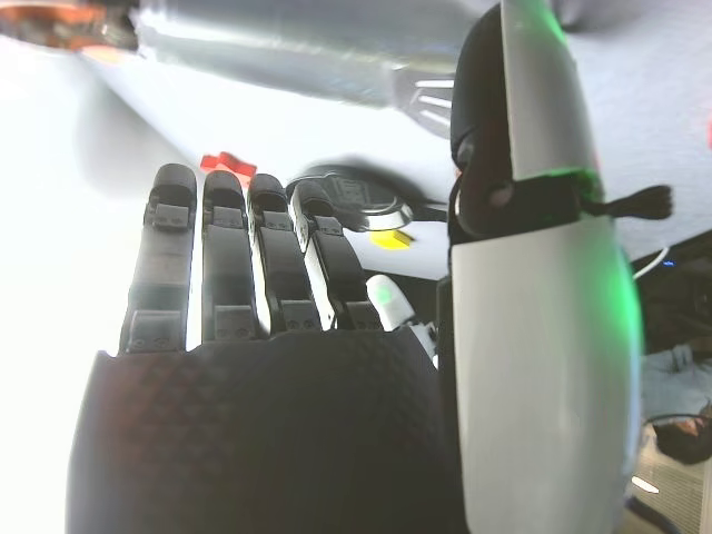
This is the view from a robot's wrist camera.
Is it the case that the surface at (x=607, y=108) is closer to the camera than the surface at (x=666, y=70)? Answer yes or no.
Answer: no
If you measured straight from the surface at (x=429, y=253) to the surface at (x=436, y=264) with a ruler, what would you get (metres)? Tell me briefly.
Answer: I get 0.065 meters.
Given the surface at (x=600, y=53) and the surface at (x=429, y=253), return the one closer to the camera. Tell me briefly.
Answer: The surface at (x=600, y=53) is in front.
